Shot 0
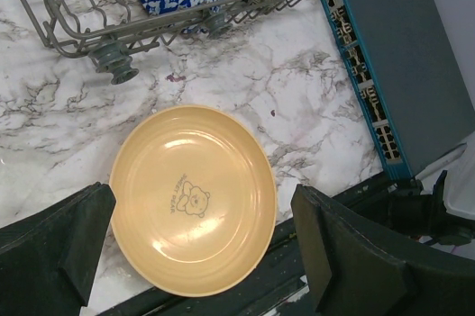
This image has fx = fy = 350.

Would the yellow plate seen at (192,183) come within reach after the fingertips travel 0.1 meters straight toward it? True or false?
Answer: False.
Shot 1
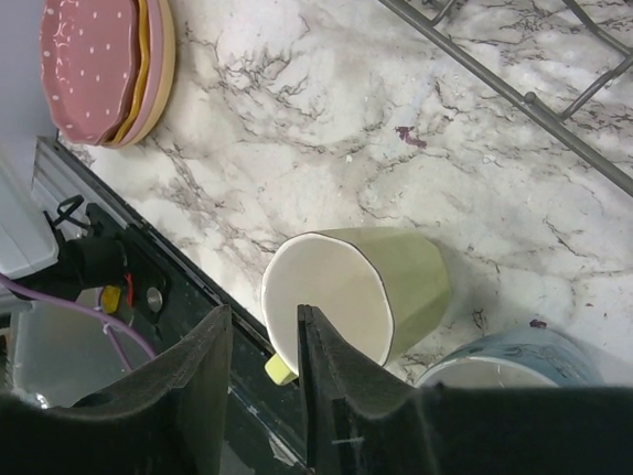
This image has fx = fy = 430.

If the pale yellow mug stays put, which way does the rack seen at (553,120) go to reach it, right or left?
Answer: left
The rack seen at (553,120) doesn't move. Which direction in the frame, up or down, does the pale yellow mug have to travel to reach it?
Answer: up
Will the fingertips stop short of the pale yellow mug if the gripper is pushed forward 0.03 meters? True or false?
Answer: True.
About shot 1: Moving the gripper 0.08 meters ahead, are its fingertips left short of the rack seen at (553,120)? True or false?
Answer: True.
